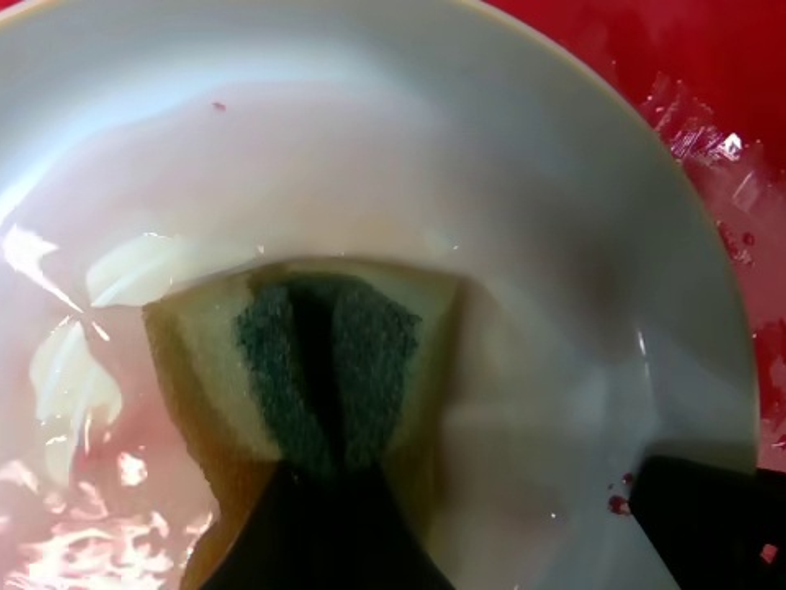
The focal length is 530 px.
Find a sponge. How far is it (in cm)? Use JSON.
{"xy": [300, 344], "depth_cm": 10.1}
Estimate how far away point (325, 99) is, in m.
0.102
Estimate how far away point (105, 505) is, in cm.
11.0
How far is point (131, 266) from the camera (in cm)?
10.2
